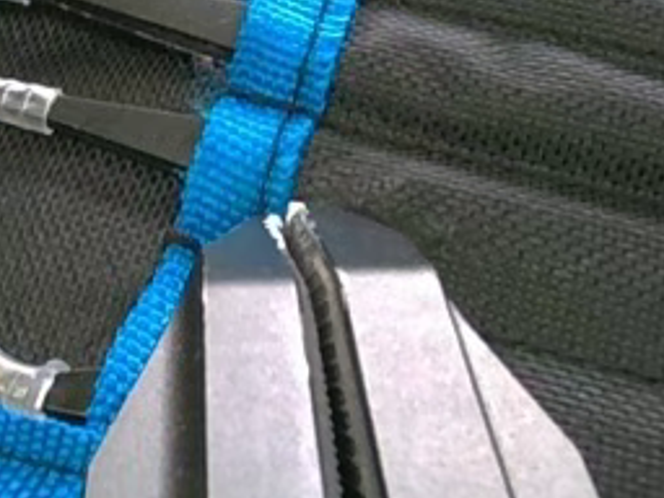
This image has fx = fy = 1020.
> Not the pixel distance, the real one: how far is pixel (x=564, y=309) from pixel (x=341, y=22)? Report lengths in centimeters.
About 3.9 centimeters apart.
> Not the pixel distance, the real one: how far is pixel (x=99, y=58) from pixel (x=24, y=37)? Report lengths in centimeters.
About 1.0 centimeters apart.
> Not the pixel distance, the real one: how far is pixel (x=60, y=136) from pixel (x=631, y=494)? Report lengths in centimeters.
About 6.8 centimeters apart.
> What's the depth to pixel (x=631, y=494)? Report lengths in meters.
0.099 meters or so.
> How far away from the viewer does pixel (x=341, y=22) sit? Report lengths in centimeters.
Looks like 11.4 centimeters.
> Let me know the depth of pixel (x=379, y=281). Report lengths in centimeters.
It's 7.7 centimeters away.
